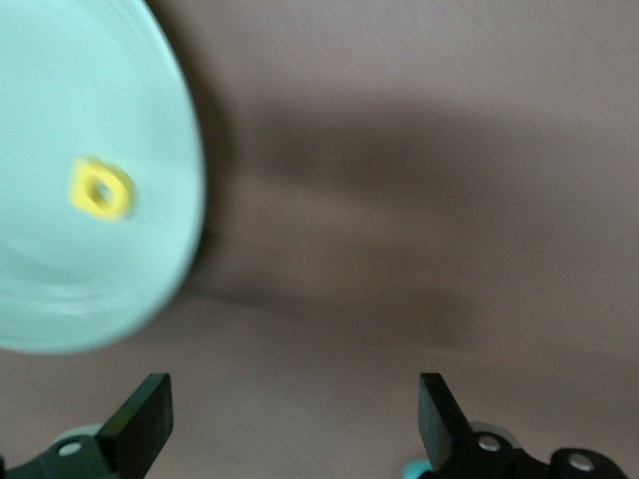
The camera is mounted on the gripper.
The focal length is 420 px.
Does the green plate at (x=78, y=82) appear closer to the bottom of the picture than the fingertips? No.
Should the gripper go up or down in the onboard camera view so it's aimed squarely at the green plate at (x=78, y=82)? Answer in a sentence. To point right at the green plate, the image-frame shift for the gripper is up.
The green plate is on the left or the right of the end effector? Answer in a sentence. Relative to the end effector, the green plate falls on the left.
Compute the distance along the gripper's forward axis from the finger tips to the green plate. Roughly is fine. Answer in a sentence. The green plate lies ahead of the gripper tips, along the gripper axis, by 0.02 metres.
